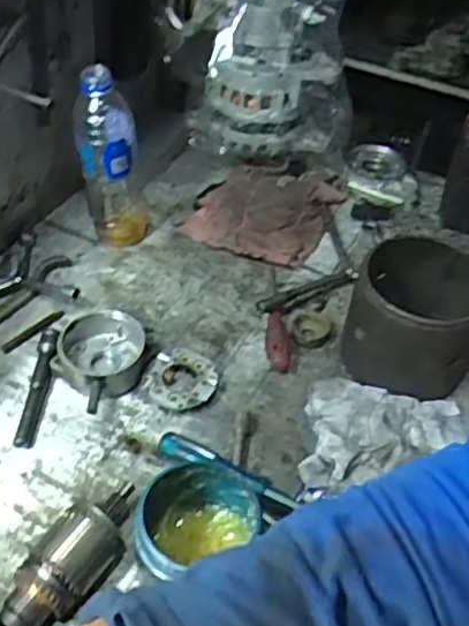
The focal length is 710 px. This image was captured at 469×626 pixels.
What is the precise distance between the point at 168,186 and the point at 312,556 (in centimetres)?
66.9

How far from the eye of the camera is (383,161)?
0.96 m

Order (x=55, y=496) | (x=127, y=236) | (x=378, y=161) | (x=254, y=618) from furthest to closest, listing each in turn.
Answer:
(x=378, y=161) → (x=127, y=236) → (x=55, y=496) → (x=254, y=618)

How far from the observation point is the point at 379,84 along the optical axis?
62.65 inches

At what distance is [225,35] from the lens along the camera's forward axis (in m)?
0.79

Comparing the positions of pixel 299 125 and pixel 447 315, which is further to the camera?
pixel 299 125

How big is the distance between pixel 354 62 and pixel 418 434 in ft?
3.68

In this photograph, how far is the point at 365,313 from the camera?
0.66 meters

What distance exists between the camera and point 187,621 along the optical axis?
278mm

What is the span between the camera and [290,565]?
0.31 m

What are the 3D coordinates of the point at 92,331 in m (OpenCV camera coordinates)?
(-0.144, 0.019, 0.711)

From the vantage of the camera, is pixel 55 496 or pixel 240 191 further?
pixel 240 191

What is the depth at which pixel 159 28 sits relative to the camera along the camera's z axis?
0.89m

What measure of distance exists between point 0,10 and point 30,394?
35.3 centimetres

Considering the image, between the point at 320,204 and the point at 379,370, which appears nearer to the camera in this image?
the point at 379,370

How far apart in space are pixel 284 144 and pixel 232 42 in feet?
0.47

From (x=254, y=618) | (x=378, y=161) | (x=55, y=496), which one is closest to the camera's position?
(x=254, y=618)

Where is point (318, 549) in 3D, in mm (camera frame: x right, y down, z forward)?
(37, 105, 321)

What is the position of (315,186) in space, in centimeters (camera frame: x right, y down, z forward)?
(10.2, -16.1, 90.1)

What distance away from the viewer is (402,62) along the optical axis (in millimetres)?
1552

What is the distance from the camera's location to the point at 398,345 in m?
0.64

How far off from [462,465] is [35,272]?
52.7cm

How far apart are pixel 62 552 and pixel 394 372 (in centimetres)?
33.2
